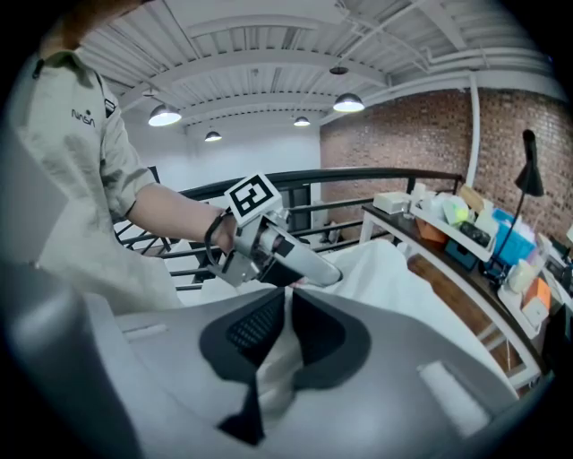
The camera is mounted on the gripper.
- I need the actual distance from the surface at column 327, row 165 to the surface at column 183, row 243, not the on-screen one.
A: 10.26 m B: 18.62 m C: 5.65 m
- C
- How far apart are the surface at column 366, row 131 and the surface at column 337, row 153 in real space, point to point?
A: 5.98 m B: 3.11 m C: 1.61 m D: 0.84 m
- C
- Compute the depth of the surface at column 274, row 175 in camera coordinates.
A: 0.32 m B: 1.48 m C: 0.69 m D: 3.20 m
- C
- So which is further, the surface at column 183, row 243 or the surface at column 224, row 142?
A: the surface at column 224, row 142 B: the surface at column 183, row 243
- A
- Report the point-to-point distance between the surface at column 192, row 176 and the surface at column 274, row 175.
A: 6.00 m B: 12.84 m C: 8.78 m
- A
